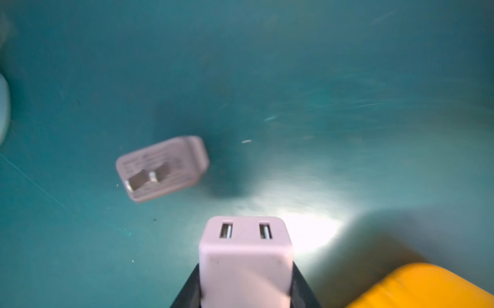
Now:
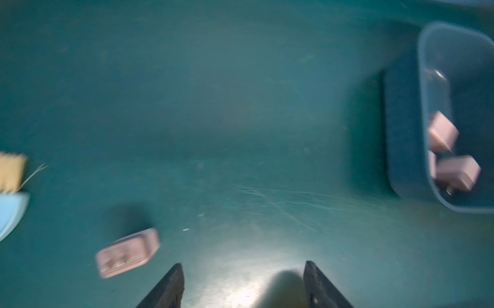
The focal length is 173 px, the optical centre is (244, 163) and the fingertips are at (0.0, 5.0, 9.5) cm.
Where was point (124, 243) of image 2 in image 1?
[159, 149]
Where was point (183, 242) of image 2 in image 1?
[243, 162]
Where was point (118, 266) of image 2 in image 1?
[154, 184]
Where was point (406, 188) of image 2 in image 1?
out of view
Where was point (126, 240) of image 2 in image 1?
[161, 144]
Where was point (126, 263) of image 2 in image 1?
[165, 181]
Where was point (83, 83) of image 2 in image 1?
out of view
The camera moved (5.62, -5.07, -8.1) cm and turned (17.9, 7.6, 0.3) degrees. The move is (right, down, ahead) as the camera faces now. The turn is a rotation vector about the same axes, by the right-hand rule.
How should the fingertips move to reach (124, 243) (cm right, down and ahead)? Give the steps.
Match in image 1: (159, 149)
Lens distortion: small, but non-square pixels can throw off triangulation
Depth ≈ 16.4 cm
Right of the camera ≈ -11.4 cm
Down from the camera ≈ 7.1 cm
From the fingertips = (right, down, depth) - fingertips = (-11.4, 7.1, 16.4) - (0.0, 5.0, 9.5) = (-11.4, 2.1, 6.9) cm
Would closing now pinch that exact spot? no
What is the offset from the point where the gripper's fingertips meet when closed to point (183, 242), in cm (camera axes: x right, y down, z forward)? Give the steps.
Match in image 1: (243, 162)
Lens distortion: small
Corrected for the turn = (243, 162) rotated by (-17.9, -7.6, -0.3) degrees = (219, 218)
Parallax in x = 219 - 183 = 36 px
Pixels from centre = 219 - 244 = -25 px
Depth = (focal length × move right - pixels from centre × move ahead) / parallax = (173 × 5.62 - (-25) × (-8.1)) / 36 = (972.26 - 202.5) / 36 = 769.76 / 36 = 21.4 cm
Right of the camera ≈ -7.5 cm
Down from the camera ≈ 9.2 cm
From the fingertips = (right, down, depth) - fingertips = (-7.5, 9.2, 21.4) - (0.0, 5.0, 9.5) = (-7.5, 4.2, 11.9) cm
Would closing now pinch that exact spot? no
